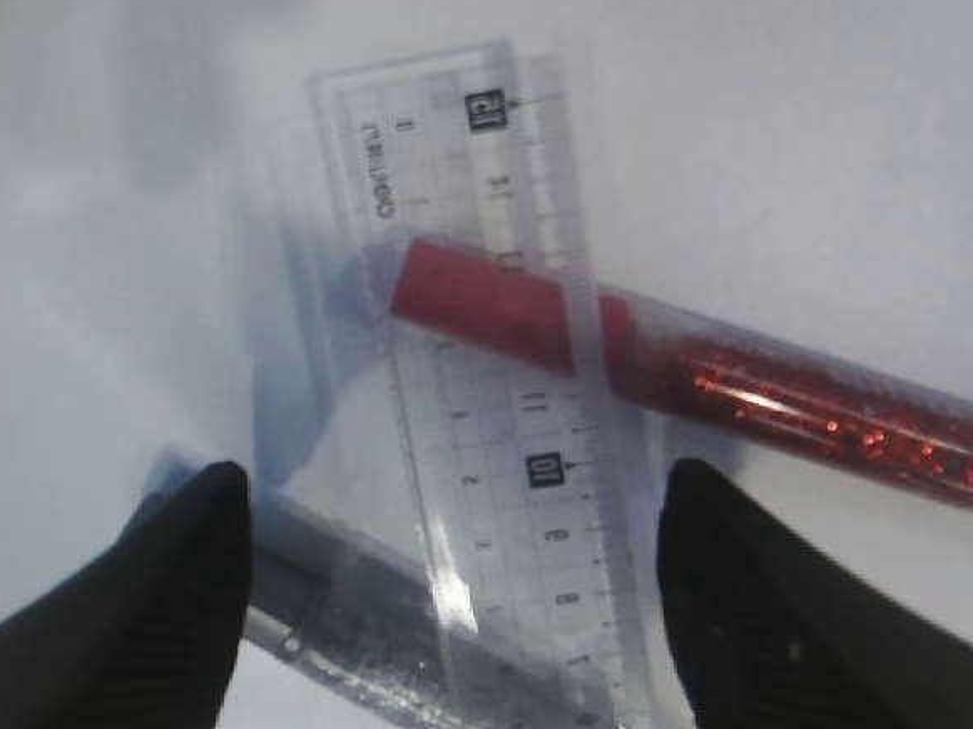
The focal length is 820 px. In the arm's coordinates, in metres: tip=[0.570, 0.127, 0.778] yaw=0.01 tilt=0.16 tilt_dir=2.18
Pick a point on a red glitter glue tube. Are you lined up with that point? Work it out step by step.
Red glitter glue tube: at (706, 380)
Going straight down, the gripper lands at: (457, 499)
Error right in the picture ≈ 0.035 m
Error up in the picture ≈ 0.022 m
Picture right, in the arm's axes = (cos(yaw), sin(yaw)) = (cos(0.01), sin(0.01)) = (1.000, 0.010)
Picture up, in the arm's axes = (-sin(yaw), cos(yaw)) = (-0.010, 1.000)
Move = error right × picture right + error up × picture up = 0.035 × (1.000, 0.010) + 0.022 × (-0.010, 1.000) = (0.035, 0.022) m
Target = tip + move = (0.570, 0.127) + (0.035, 0.022) = (0.605, 0.149) m
Distance to move = √(0.035² + 0.022²) = 0.041 m
Lined up (within 0.02 m)? 0.041 ≥ 0.02, so no
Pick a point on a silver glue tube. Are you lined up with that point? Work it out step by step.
Silver glue tube: at (356, 637)
Going straight down, the gripper lands at: (457, 499)
Error right in the picture ≈ -0.015 m
Error up in the picture ≈ -0.022 m
Picture right, in the arm's axes = (cos(yaw), sin(yaw)) = (cos(0.01), sin(0.01)) = (1.000, 0.010)
Picture up, in the arm's axes = (-sin(yaw), cos(yaw)) = (-0.010, 1.000)
Move = error right × picture right + error up × picture up = -0.015 × (1.000, 0.010) + (-0.022) × (-0.010, 1.000) = (-0.015, -0.022) m
Target = tip + move = (0.570, 0.127) + (-0.015, -0.022) = (0.555, 0.105) m
Distance to move = √((-0.015)² + (-0.022)²) = 0.027 m
Lined up (within 0.02 m)? 0.027 ≥ 0.02, so no
